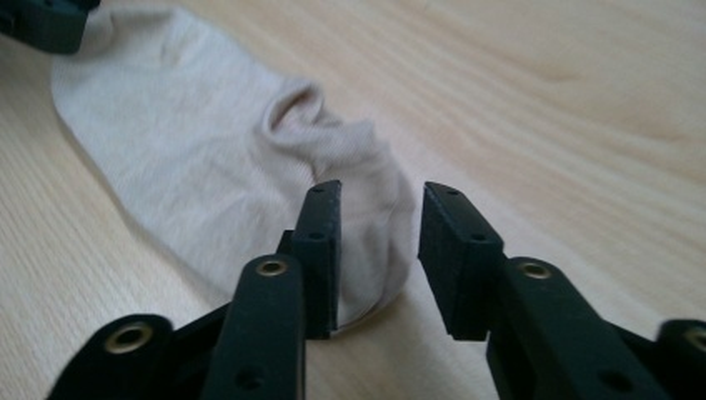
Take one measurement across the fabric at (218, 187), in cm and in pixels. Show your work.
Real span: about 8.3 cm
Opposite edges: (173, 252), (294, 79)
Span in pixels = sqrt((294 - 173)^2 + (252 - 79)^2) = 211 px
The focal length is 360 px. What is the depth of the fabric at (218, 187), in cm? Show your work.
Depth = focal length * real span / span in pixels = 360 * 8.3 / 211 = 14.2 cm
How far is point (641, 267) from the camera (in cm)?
12.8
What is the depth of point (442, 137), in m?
0.159
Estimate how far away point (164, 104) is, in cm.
15.6
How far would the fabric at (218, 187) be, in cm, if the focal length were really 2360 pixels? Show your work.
Depth = focal length * real span / span in pixels = 2360 * 8.3 / 211 = 92.8 cm
